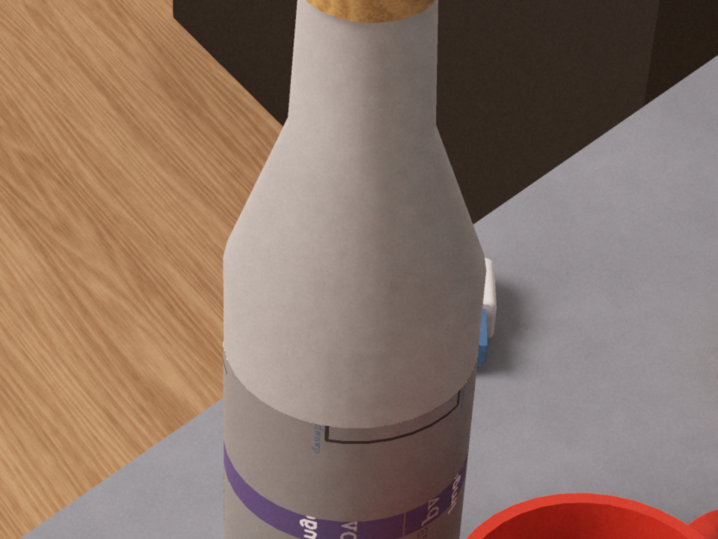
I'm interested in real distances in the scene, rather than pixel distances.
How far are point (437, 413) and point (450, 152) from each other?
1.348m

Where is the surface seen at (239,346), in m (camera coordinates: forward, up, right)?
(0.489, -0.017, -0.027)

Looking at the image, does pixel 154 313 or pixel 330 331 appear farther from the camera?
pixel 154 313

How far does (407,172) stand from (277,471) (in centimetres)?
8.5

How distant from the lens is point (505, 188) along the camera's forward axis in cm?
177.6

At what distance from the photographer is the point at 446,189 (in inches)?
18.51

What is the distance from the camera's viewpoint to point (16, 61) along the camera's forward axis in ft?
7.100

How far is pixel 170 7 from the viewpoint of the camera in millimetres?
2247

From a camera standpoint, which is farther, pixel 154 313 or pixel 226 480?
pixel 154 313

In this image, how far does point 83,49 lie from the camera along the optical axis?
7.169ft

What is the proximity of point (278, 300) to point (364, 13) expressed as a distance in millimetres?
73

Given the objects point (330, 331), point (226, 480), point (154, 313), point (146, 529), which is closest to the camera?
point (330, 331)

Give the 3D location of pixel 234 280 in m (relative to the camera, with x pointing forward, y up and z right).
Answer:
(0.483, -0.002, -0.028)

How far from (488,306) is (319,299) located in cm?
20.9

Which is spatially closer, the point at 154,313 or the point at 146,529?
the point at 146,529

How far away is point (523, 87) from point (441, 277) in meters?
1.243

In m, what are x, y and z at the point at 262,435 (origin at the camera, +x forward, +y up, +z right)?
(0.497, -0.038, -0.022)

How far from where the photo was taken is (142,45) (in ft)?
7.198

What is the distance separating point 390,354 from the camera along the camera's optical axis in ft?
1.549

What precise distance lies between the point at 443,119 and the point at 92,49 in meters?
0.505

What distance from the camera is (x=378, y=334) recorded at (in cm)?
46.9

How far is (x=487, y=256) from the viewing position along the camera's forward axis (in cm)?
71.0

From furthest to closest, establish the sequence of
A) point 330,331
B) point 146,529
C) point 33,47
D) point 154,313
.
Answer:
1. point 33,47
2. point 154,313
3. point 146,529
4. point 330,331
